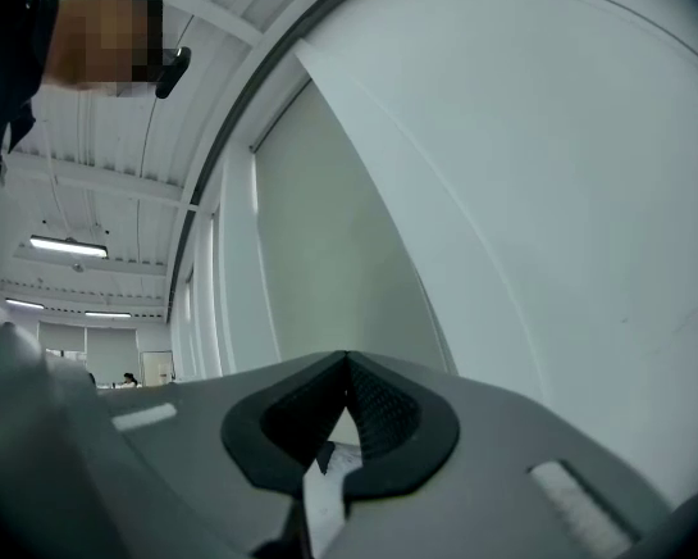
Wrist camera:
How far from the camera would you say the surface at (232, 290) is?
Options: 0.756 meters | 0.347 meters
0.756 meters
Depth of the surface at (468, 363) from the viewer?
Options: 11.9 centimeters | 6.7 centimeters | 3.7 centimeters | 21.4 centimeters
21.4 centimeters
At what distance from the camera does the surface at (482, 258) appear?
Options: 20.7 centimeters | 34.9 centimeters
20.7 centimeters
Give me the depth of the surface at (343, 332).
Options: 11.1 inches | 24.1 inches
24.1 inches
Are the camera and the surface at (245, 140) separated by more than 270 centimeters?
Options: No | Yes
No
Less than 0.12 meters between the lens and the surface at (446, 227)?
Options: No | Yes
No
